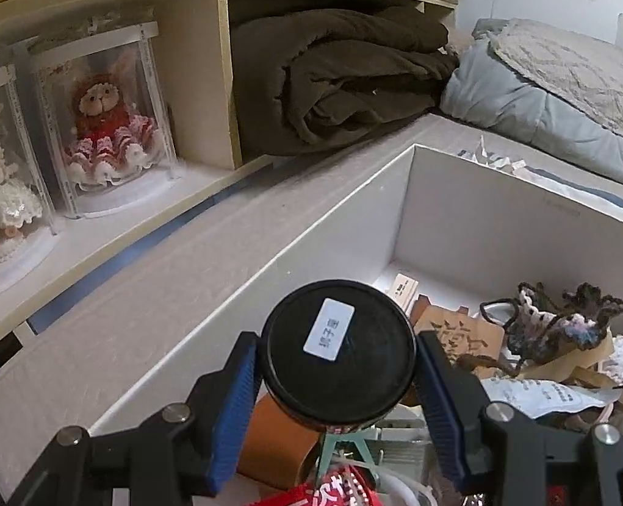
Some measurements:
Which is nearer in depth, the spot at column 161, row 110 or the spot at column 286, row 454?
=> The spot at column 286, row 454
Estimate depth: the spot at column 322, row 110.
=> 0.435 meters
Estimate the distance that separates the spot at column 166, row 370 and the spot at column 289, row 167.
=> 0.472 meters
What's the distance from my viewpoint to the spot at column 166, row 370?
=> 0.115 meters
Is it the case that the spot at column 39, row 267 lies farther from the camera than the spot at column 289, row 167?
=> No
